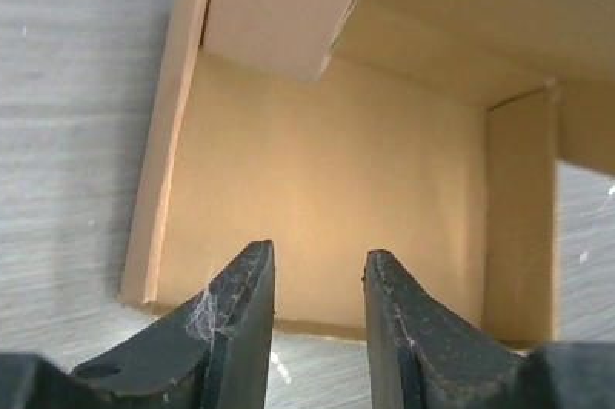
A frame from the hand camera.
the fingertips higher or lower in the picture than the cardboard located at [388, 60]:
lower
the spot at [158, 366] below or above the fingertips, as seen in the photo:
below
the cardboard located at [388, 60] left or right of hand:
right
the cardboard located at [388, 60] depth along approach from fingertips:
24.0 cm
